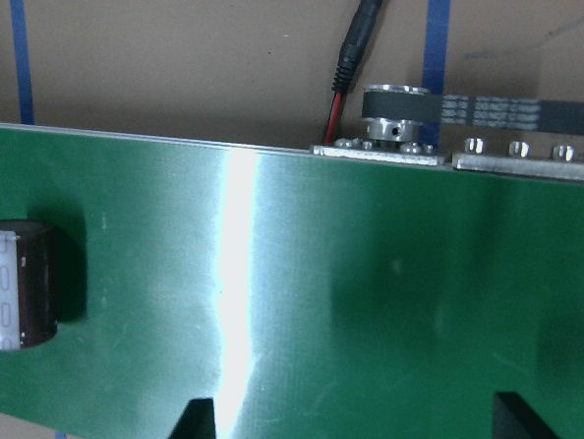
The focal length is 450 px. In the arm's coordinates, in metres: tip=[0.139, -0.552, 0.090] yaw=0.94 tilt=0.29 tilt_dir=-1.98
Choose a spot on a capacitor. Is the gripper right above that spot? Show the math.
Capacitor: pixel (27, 240)
Where the gripper would land: (363, 376)
Offset right in the picture ≈ -0.136 m
Offset up in the picture ≈ 0.054 m
Picture right, in the arm's axes = (cos(yaw), sin(yaw)) = (cos(0.94), sin(0.94)) = (0.590, 0.808)
Picture up, in the arm's axes = (-sin(yaw), cos(yaw)) = (-0.808, 0.590)
Move = offset right × picture right + offset up × picture up = -0.136 × (0.590, 0.808) + 0.054 × (-0.808, 0.590) = (-0.124, -0.078) m
Target = tip + move = (0.139, -0.552) + (-0.124, -0.078) = (0.015, -0.630) m
Length of the move = √((-0.124)² + (-0.078)²) = 0.146 m
Lined up (within 0.02 m)? 0.146 ≥ 0.02, so no
